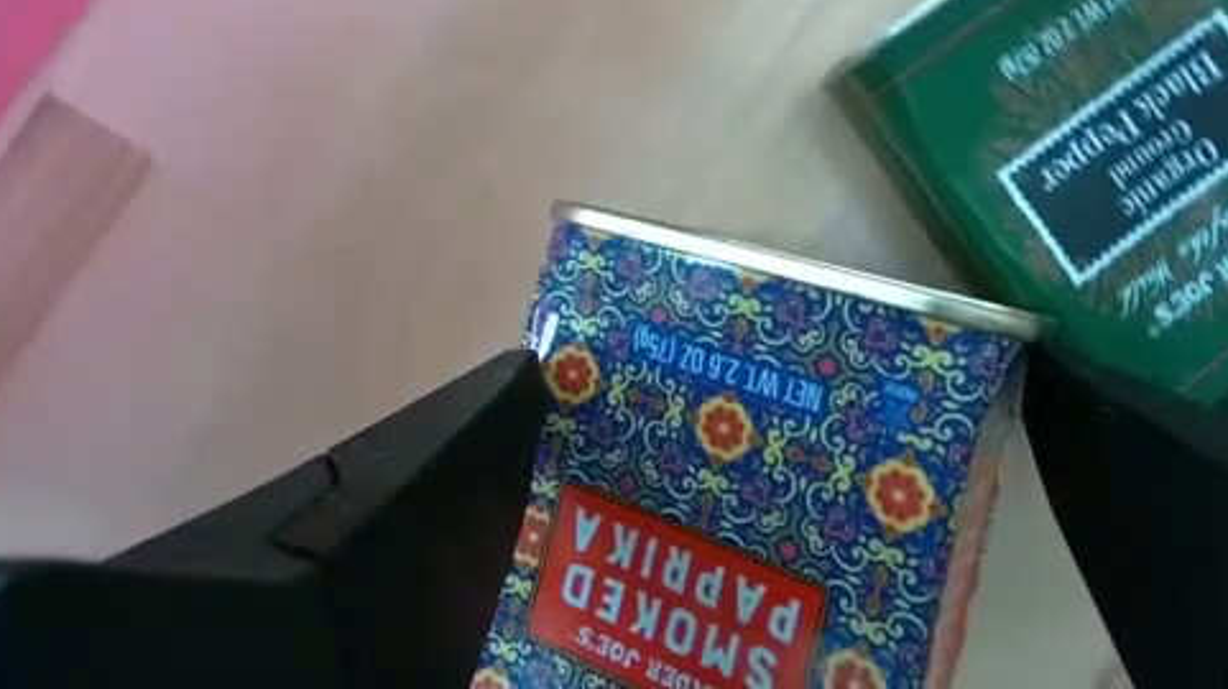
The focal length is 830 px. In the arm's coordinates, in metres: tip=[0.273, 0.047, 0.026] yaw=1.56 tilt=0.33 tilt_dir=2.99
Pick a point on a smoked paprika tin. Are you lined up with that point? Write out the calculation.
Smoked paprika tin: at (785, 391)
Where the gripper would land: (785, 381)
Gap right in the picture ~ -0.002 m
Gap up in the picture ~ 0.001 m
Picture right, in the arm's axes = (cos(yaw), sin(yaw)) = (cos(1.56), sin(1.56)) = (0.011, 1.000)
Picture up, in the arm's axes = (-sin(yaw), cos(yaw)) = (-1.000, 0.011)
Move = gap right * picture right + gap up * picture up = -0.002 * (0.011, 1.000) + 0.001 * (-1.000, 0.011) = (-0.001, -0.002) m
Target = tip + move = (0.273, 0.047) + (-0.001, -0.002) = (0.272, 0.045) m
Distance to move = sqrt((-0.001)**2 + (-0.002)**2) = 0.002 m
Lined up (within 0.02 m)? 0.002 < 0.02, so yes
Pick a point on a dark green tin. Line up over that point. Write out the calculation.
Dark green tin: at (1106, 136)
Where the gripper would land: (785, 381)
Gap right in the picture ~ 0.050 m
Gap up in the picture ~ 0.034 m
Picture right, in the arm's axes = (cos(yaw), sin(yaw)) = (cos(1.56), sin(1.56)) = (0.011, 1.000)
Picture up, in the arm's axes = (-sin(yaw), cos(yaw)) = (-1.000, 0.011)
Move = gap right * picture right + gap up * picture up = 0.050 * (0.011, 1.000) + 0.034 * (-1.000, 0.011) = (-0.033, 0.050) m
Target = tip + move = (0.273, 0.047) + (-0.033, 0.050) = (0.240, 0.097) m
Distance to move = sqrt((-0.033)**2 + 0.050**2) = 0.060 m
Lined up already (within 0.02 m)? 0.060 >= 0.02, so no
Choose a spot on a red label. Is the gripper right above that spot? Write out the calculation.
Red label: at (659, 608)
Where the gripper would land: (785, 381)
Gap right in the picture ~ -0.017 m
Gap up in the picture ~ -0.026 m
Picture right, in the arm's axes = (cos(yaw), sin(yaw)) = (cos(1.56), sin(1.56)) = (0.011, 1.000)
Picture up, in the arm's axes = (-sin(yaw), cos(yaw)) = (-1.000, 0.011)
Move = gap right * picture right + gap up * picture up = -0.017 * (0.011, 1.000) + (-0.026) * (-1.000, 0.011) = (0.026, -0.017) m
Target = tip + move = (0.273, 0.047) + (0.026, -0.017) = (0.299, 0.030) m
Distance to move = sqrt(0.026**2 + (-0.017)**2) = 0.031 m
Lined up (within 0.02 m)? 0.031 >= 0.02, so no
